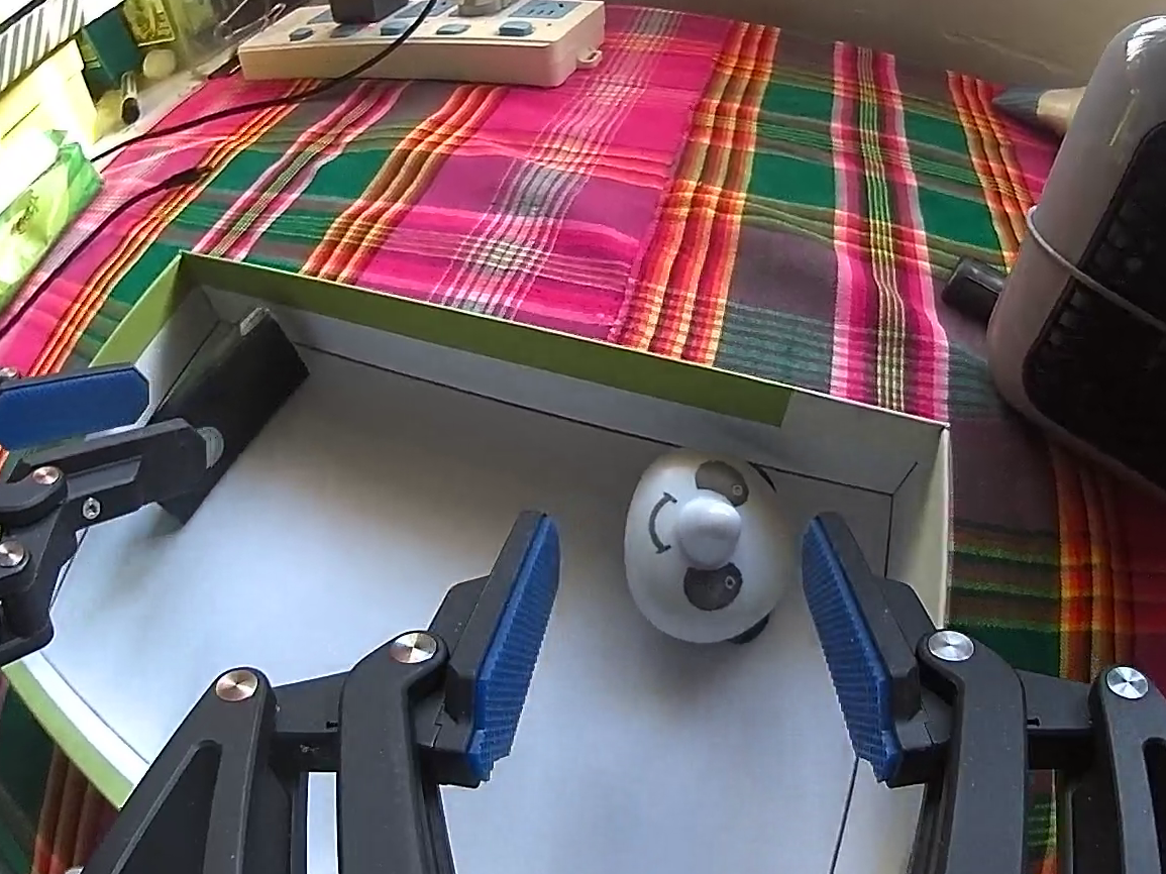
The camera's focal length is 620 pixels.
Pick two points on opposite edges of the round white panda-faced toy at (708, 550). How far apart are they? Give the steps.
Actual size ≈ 4.1 cm
Endpoints: (690, 641), (727, 460)
Size in pixels = √((727 − 690)² + (641 − 460)²) = 185 px
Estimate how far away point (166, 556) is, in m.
0.129
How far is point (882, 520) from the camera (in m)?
0.150
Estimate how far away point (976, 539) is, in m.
0.151
